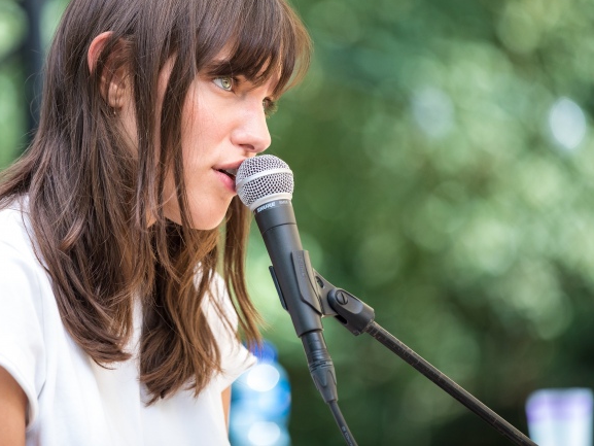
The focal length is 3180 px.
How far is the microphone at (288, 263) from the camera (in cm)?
266.4
